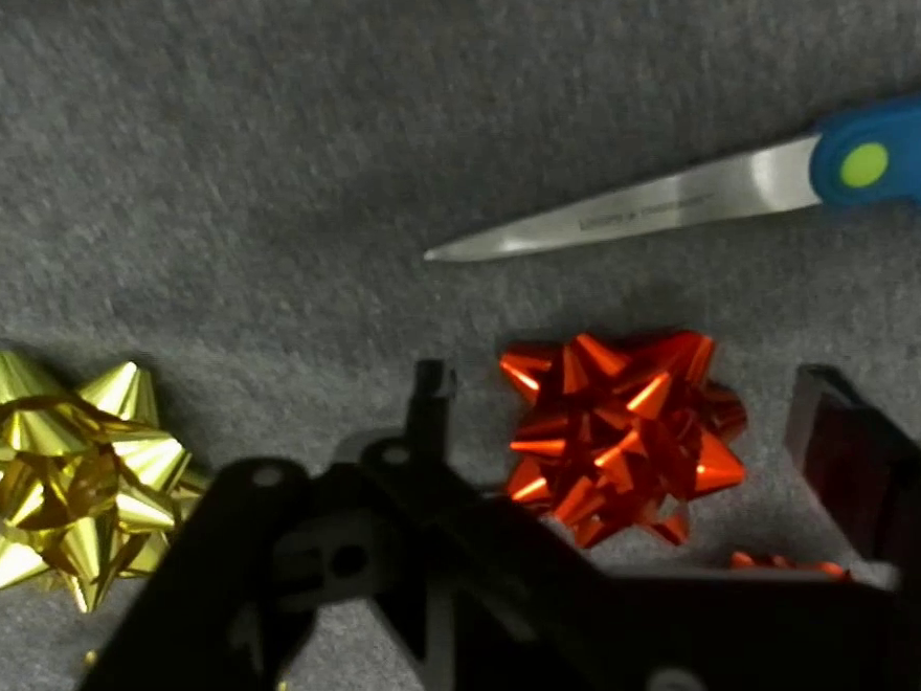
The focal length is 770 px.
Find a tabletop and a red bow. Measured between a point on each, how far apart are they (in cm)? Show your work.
Tabletop: pixel (241, 200), depth: about 16.9 cm
Red bow: pixel (626, 440), depth: about 17.5 cm
Difference in the image plane: about 10.1 cm
Depth difference = 17.5 - 16.9 = 0.6 cm
Straight-line distance = sqrt(difference in the image plane^2 + depth difference^2) = sqrt(10.1^2 + 0.6^2) = 10.1 cm
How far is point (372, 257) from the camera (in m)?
0.179
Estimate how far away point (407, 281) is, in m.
0.182
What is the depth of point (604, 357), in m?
0.179
